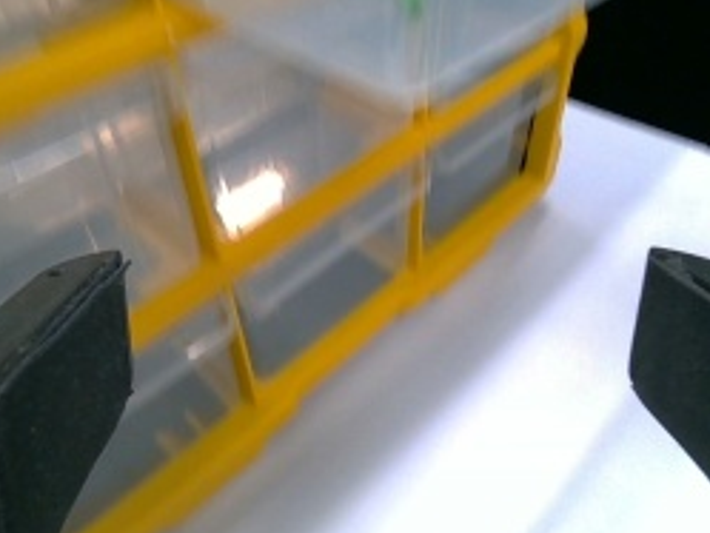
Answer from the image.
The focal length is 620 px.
the surface at [172, 49] depth from viewpoint: 16.8 cm.
closest between the surface at [605, 129] and the surface at [320, 505]: The surface at [320, 505].
the surface at [172, 49] distance from the surface at [491, 508]: 23.4 cm.
viewer distance to the surface at [677, 334]: 9.0 cm.
